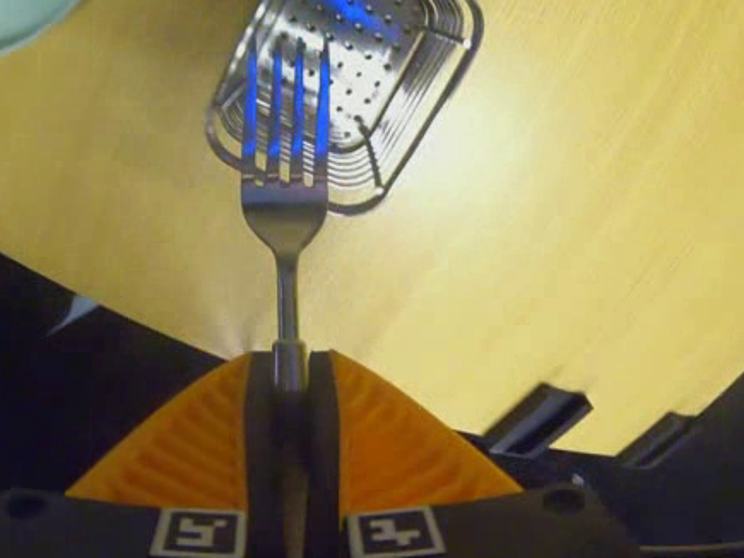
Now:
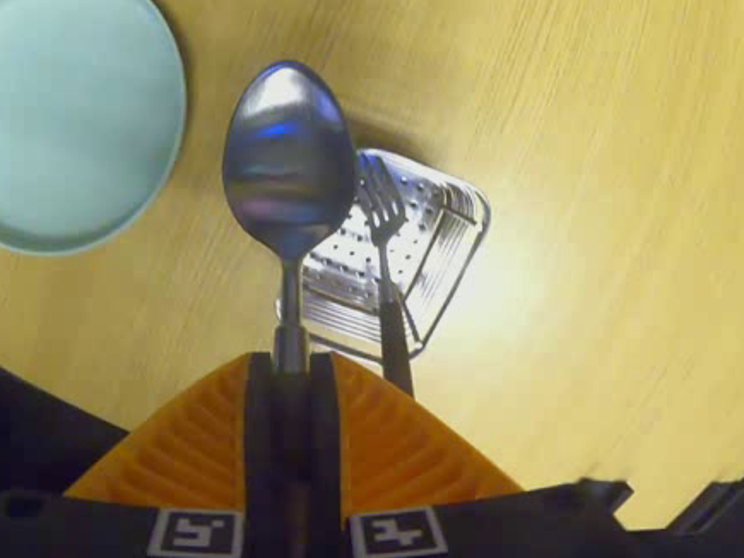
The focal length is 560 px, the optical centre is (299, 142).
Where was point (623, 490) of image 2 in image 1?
[583, 394]
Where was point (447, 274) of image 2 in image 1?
[421, 106]
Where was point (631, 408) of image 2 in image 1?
[605, 300]
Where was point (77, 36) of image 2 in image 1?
out of view
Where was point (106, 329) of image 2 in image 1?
[31, 157]
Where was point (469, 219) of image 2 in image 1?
[454, 37]
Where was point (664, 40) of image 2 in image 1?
out of view
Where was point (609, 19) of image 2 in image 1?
out of view
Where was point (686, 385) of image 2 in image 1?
[666, 286]
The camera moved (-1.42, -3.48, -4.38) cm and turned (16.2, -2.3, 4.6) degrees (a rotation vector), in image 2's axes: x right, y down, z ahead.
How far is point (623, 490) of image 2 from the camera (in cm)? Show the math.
Match in image 1: (583, 394)
Lens distortion: too large to triangulate
Depth ~ 30.0 cm
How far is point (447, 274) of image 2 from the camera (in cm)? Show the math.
Match in image 1: (421, 106)
Lens distortion: too large to triangulate
Depth ~ 32.1 cm
